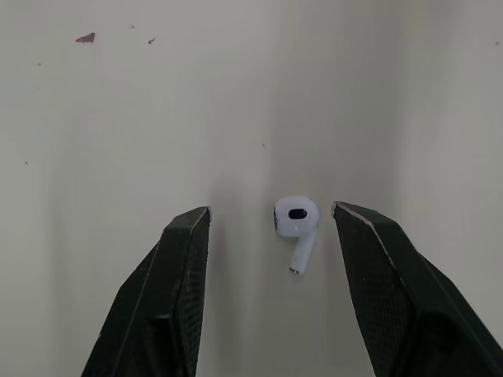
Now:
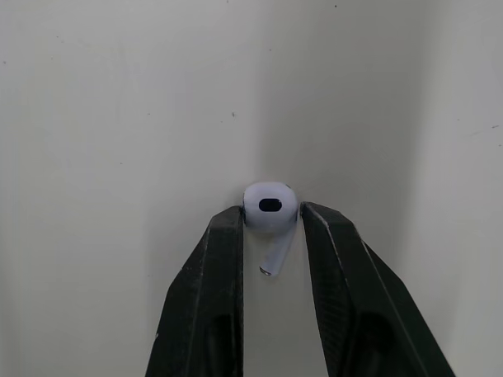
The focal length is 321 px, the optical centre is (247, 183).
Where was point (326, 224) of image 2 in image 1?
on the gripper
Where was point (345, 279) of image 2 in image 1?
on the gripper
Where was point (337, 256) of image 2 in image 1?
on the gripper
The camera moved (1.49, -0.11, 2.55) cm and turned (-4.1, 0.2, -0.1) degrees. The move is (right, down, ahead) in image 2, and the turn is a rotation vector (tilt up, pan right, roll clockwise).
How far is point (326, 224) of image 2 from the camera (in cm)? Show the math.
In image 1: it moves with the camera, so can't triangulate
Depth: about 7.7 cm
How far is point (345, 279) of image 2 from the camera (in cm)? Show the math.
In image 1: it moves with the camera, so can't triangulate
Depth: about 6.4 cm
